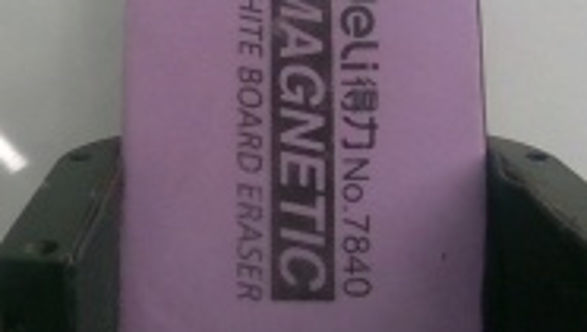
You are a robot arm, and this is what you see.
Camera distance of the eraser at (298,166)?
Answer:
9.1 centimetres
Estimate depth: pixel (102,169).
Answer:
8.8 centimetres
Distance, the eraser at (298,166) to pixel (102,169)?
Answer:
2.6 centimetres
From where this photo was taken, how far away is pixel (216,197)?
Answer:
9.0 centimetres
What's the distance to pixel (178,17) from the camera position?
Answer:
9.1 centimetres
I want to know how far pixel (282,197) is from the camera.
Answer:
9.0 centimetres
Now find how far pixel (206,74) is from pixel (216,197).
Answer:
1.6 centimetres
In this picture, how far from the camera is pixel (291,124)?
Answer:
9.1 centimetres
